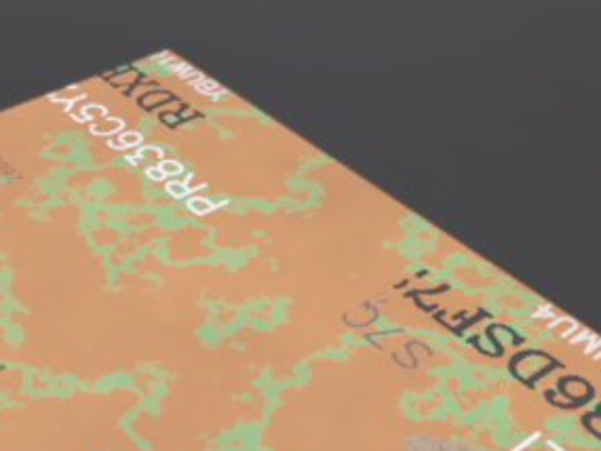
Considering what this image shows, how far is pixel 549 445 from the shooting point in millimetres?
373

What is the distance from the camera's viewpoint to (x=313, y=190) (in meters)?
0.47

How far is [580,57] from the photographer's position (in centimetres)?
232.0

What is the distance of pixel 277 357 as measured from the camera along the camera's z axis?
1.297ft

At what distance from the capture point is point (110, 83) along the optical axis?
530 mm

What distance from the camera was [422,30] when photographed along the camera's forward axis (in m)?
2.37

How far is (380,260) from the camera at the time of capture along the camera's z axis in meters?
0.44
